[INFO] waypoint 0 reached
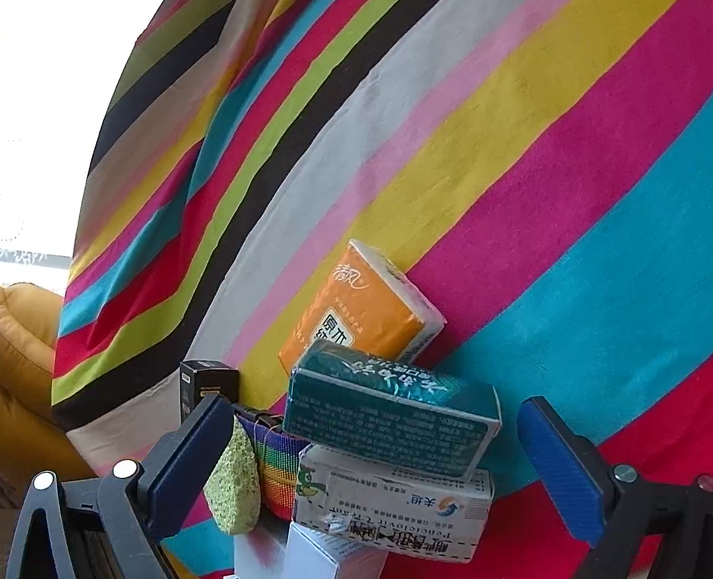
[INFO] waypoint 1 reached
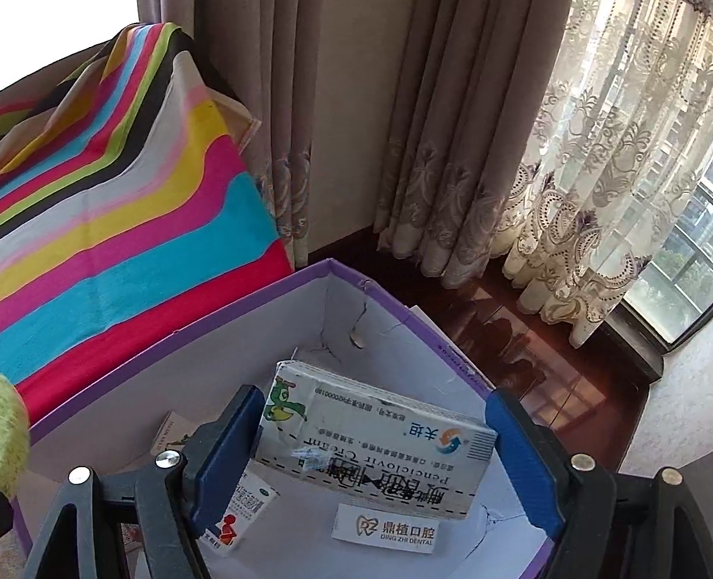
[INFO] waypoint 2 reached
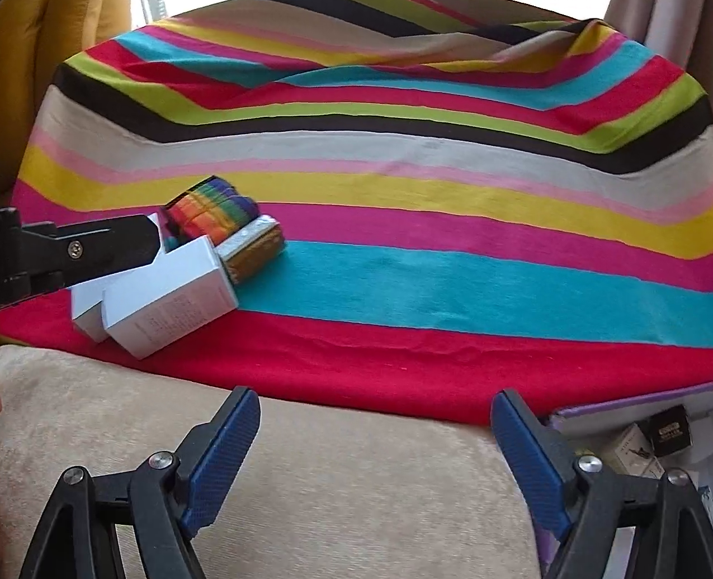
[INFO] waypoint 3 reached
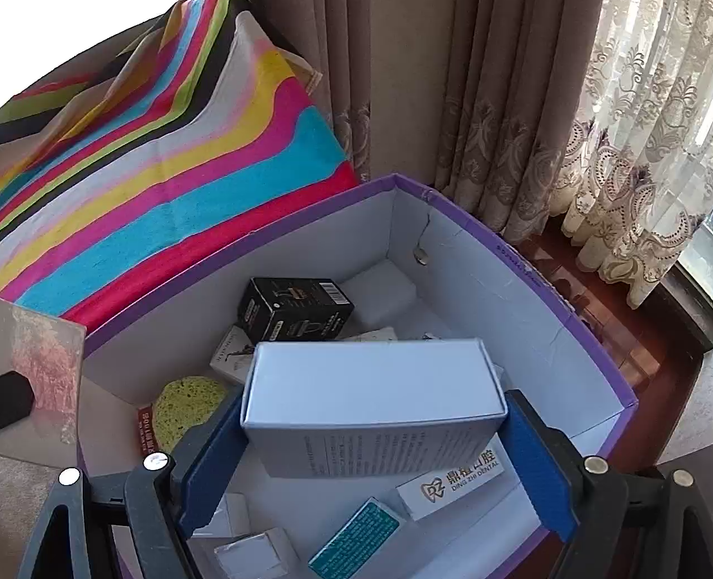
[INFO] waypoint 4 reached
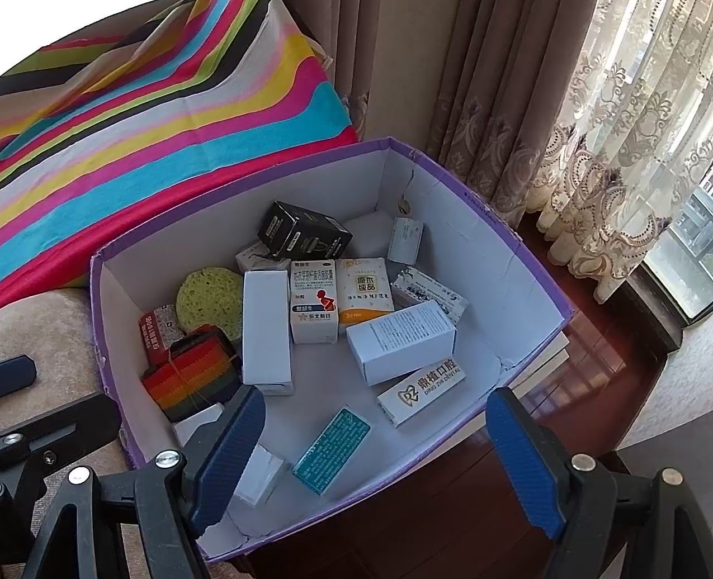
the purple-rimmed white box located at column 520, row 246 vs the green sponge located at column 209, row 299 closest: The purple-rimmed white box.
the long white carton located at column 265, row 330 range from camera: 241 mm.
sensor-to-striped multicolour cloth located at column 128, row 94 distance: 427 mm.
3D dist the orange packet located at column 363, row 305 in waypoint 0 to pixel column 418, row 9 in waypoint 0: 201 mm.
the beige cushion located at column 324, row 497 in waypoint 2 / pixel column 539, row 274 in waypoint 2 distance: 208 mm.
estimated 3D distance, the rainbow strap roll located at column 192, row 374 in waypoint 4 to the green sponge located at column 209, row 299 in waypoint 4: 78 mm.
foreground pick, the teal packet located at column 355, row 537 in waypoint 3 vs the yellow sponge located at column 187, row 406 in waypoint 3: The teal packet.
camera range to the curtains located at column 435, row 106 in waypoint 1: 709 mm.
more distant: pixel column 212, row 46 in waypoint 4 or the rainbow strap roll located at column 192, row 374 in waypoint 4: Pixel column 212, row 46 in waypoint 4.
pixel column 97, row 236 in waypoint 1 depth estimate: 253 mm.
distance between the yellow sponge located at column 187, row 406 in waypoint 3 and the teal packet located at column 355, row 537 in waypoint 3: 157 mm.
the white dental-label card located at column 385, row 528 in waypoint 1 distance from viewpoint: 212 mm.
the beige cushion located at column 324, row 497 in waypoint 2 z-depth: 111 mm.
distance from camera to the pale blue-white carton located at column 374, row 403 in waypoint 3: 96 mm.
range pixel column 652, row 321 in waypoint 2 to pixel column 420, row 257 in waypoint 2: 199 mm.
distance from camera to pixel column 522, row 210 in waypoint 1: 875 mm.
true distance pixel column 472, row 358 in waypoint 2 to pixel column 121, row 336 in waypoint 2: 215 mm.
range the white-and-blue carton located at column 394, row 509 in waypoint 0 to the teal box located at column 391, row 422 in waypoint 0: 37 mm.
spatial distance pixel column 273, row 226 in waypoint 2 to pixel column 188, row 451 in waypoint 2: 174 mm.
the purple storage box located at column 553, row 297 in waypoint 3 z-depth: 191 mm.
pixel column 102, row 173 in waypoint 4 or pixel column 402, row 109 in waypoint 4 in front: Pixel column 102, row 173 in waypoint 4.
